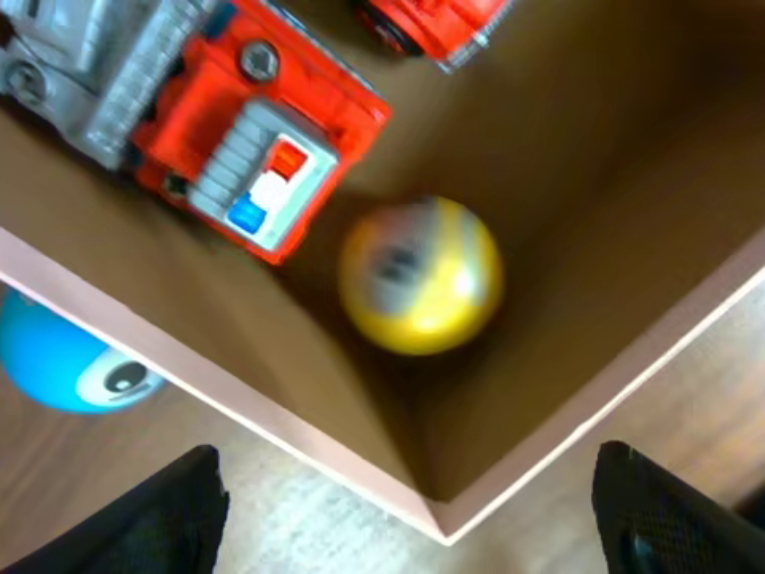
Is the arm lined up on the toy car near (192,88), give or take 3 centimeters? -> No
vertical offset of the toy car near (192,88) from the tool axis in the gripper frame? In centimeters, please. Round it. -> Up 6 centimeters
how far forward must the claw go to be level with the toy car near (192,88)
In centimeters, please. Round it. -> 7 centimeters
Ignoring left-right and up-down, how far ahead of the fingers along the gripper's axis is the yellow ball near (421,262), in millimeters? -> 91 millimeters
